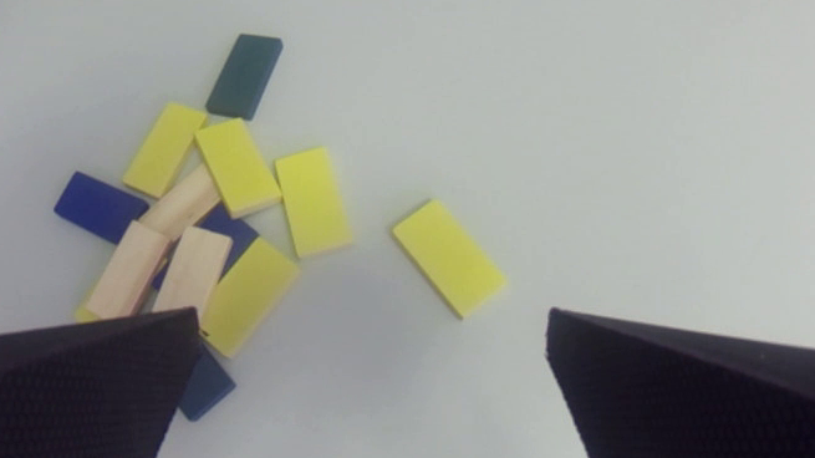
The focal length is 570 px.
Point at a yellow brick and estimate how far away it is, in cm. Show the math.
Location: (448, 257)
Endpoints: (413, 213), (484, 300)
Size in pixels = √((484 - 413)² + (300 - 213)²) = 112 px
True size ≈ 4.0 cm
Distance from the camera = focal length · true size / size in pixels = 570 · 4.0 / 112 = 20.4 cm
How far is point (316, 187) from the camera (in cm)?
21.4
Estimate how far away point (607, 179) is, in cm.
21.5
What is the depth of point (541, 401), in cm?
17.9
